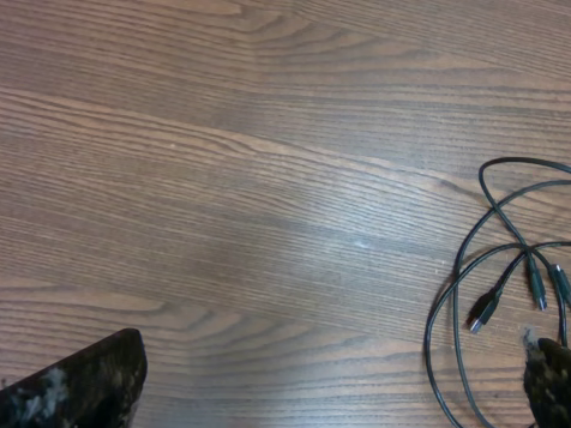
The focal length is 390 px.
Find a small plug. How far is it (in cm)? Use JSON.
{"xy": [486, 305], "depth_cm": 36.8}
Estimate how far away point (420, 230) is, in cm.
37.2
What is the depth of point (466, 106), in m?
0.386
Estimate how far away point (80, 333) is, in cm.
33.4
